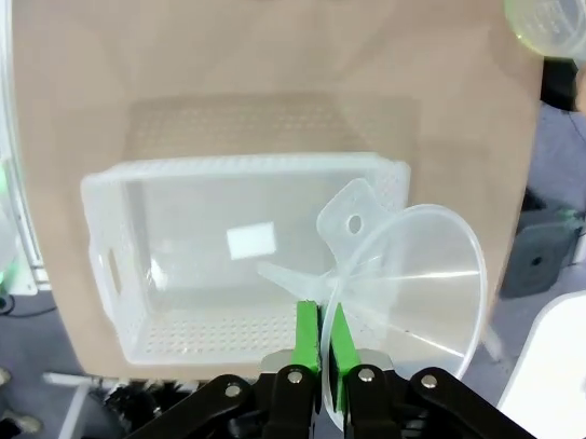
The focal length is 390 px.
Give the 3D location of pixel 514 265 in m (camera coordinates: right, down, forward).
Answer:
(0.680, 0.142, 1.071)

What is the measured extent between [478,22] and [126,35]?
358 mm

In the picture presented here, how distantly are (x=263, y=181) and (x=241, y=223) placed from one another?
0.175 feet

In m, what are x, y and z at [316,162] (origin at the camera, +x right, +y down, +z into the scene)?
(0.022, -0.054, 0.364)

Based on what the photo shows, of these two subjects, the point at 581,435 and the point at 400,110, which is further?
the point at 581,435

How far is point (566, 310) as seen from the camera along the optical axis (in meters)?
0.54

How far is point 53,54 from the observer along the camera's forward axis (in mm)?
325

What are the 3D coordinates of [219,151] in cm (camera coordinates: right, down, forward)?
(-7.4, -6.8, 38.6)

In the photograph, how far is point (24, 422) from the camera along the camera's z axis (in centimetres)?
161.0

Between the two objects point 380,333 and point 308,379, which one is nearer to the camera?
point 308,379

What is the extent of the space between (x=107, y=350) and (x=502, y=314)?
1.40 m

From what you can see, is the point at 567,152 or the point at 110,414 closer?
the point at 567,152

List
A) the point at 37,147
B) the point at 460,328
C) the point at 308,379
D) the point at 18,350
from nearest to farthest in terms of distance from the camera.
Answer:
the point at 308,379, the point at 460,328, the point at 37,147, the point at 18,350

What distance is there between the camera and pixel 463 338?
0.16 metres

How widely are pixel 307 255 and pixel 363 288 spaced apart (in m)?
0.26

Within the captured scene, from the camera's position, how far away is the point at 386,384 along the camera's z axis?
0.10 m

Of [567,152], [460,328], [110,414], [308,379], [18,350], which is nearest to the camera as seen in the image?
[308,379]

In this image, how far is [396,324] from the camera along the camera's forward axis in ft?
0.59

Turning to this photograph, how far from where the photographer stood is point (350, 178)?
0.41m

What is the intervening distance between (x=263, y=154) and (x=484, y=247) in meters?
0.30

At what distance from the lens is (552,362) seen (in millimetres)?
596

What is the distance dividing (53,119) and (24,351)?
66.86 inches

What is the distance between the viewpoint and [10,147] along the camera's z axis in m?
0.48
